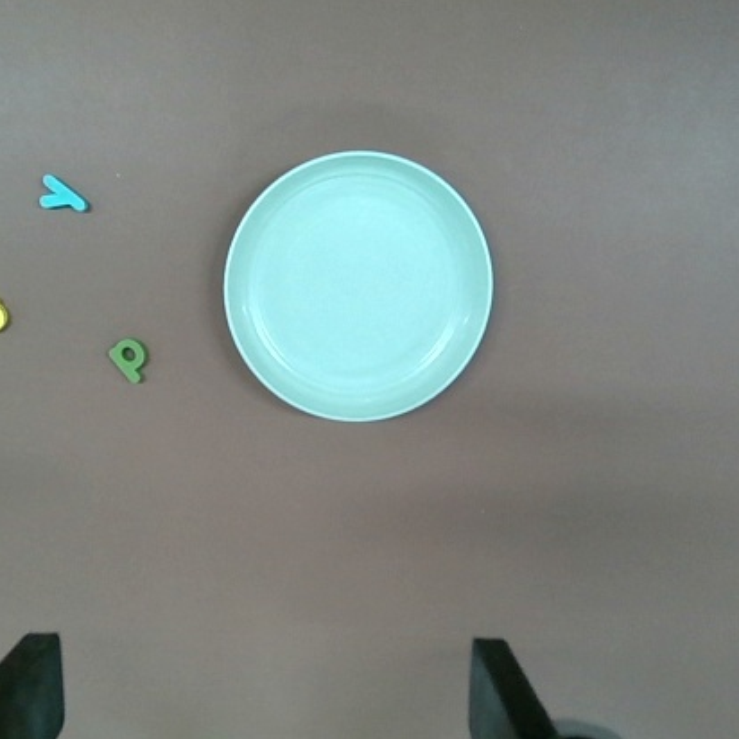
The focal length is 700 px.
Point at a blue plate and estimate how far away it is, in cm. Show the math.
Pixel: (359, 271)
Edge pixels: (357, 153), (357, 420)
Apparent span = 420 - 153 = 267 px
Real span ~ 19.7 cm
Depth = focal length * real span / apparent span = 700 * 19.7 / 267 = 51.6 cm
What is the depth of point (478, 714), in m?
0.139
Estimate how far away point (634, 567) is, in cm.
60.2
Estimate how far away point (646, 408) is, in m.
0.567
